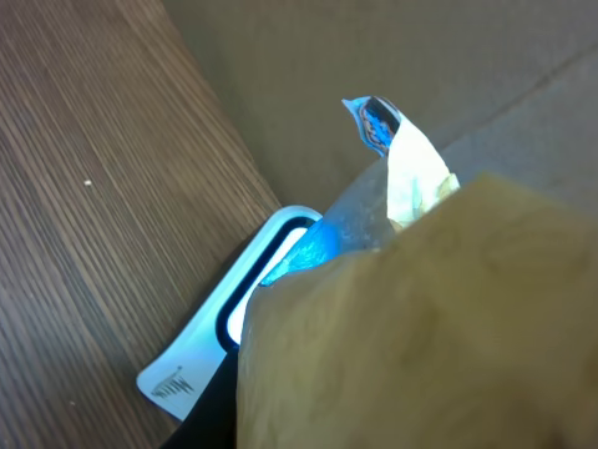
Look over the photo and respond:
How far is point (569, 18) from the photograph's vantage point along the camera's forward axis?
0.19 meters

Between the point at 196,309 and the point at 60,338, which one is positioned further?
the point at 196,309

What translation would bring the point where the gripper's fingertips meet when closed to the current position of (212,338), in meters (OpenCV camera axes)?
(-0.047, 0.022, 0.107)

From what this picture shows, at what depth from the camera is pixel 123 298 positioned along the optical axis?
0.25 m

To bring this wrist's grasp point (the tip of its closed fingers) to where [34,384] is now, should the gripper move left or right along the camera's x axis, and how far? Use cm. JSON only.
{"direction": "left", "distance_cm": 13.7}

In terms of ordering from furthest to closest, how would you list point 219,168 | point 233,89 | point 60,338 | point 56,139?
1. point 233,89
2. point 219,168
3. point 56,139
4. point 60,338

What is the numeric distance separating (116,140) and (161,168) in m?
0.04

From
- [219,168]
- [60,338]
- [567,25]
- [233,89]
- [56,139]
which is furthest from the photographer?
[233,89]

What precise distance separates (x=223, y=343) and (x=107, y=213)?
4.92 inches

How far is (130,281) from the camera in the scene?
25.5cm

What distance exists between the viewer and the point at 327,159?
1.044 ft

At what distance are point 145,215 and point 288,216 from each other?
4.31 inches

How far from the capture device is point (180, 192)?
301 mm

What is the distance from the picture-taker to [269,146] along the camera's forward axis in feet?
1.17

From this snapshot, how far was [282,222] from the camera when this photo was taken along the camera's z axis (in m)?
0.23

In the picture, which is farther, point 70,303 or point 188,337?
point 70,303

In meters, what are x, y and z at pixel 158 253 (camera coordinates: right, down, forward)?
(-0.092, 0.019, 0.272)

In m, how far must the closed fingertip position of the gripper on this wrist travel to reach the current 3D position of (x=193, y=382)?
0.13

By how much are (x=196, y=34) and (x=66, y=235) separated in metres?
0.23

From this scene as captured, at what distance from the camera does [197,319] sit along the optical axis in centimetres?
20.2

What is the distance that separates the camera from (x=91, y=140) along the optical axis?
281 millimetres

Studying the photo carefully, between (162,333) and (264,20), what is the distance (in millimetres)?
247

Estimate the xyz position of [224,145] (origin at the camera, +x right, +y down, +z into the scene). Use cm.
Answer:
(-6.2, -6.7, 34.6)

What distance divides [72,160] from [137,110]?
67mm

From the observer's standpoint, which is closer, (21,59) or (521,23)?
(521,23)

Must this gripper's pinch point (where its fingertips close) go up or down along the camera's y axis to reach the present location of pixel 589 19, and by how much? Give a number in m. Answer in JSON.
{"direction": "up", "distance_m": 0.132}

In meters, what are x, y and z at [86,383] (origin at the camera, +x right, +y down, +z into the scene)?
(-0.112, 0.084, 0.219)
